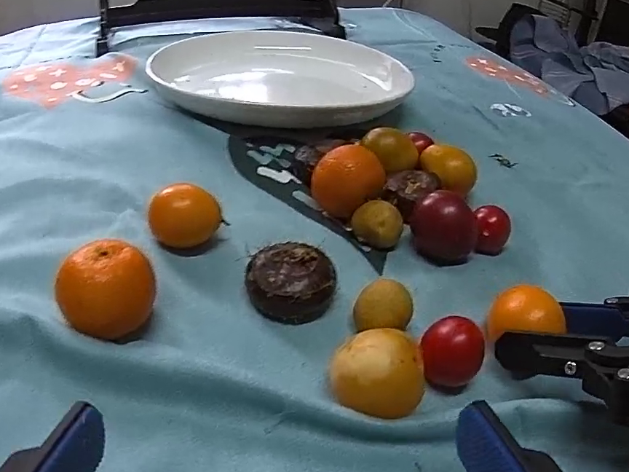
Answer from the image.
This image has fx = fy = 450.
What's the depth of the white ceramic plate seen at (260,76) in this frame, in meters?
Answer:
Depth: 0.435 meters.
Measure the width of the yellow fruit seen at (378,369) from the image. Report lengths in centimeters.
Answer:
That'd be about 3.5 centimeters.
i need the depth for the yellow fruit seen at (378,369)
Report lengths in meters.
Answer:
It's roughly 0.154 meters from the lens.
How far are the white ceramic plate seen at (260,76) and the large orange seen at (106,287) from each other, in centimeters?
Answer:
I'd say 34.2 centimeters.
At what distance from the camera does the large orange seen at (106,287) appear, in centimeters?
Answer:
Approximately 17.2 centimeters.
